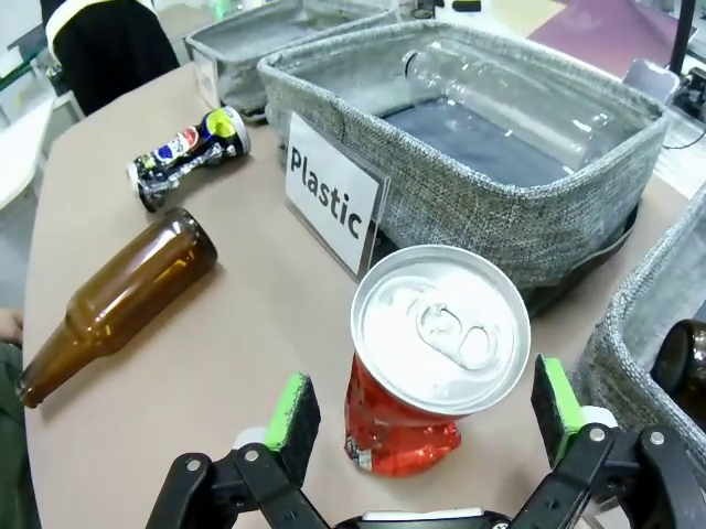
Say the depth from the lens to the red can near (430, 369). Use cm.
Roughly 10.0 cm.
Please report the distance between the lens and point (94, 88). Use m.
Roughly 0.998 m.
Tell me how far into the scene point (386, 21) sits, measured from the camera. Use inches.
Roughly 16.2 in.
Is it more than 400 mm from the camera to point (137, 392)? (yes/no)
No.
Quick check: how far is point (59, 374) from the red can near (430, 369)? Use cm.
Roughly 27.0 cm.
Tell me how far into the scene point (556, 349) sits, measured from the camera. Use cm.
Roughly 21.8 cm.
